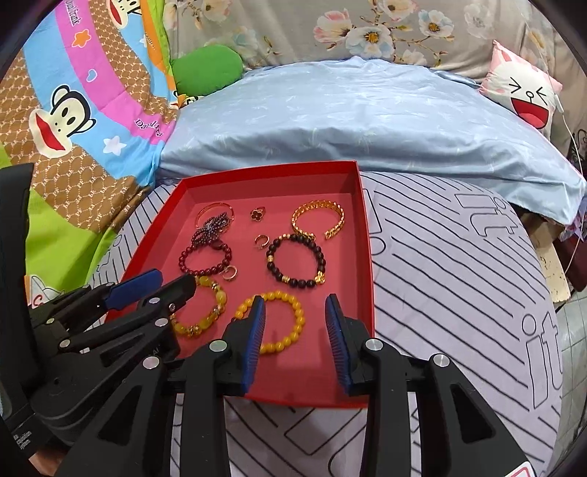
**Question:** Could you estimate how far the spot at (x=321, y=298) is from the camera?
**Answer:** Approx. 0.20 metres.

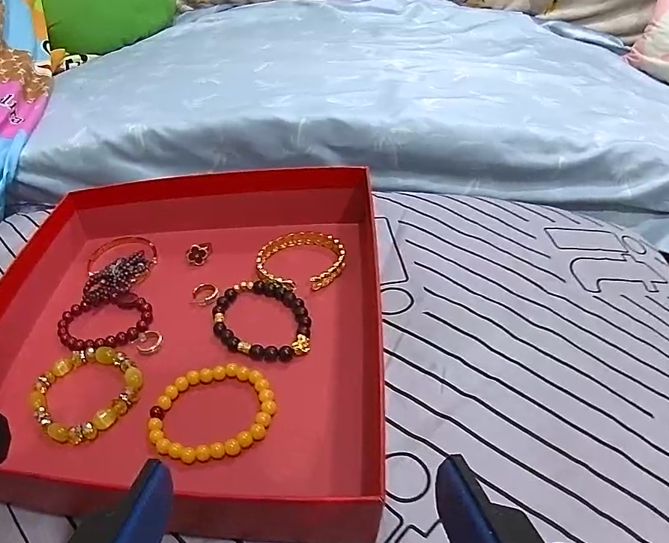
**Question:** Could you estimate how far the spot at (x=634, y=303) is from the camera?
**Answer:** Approx. 0.28 metres.

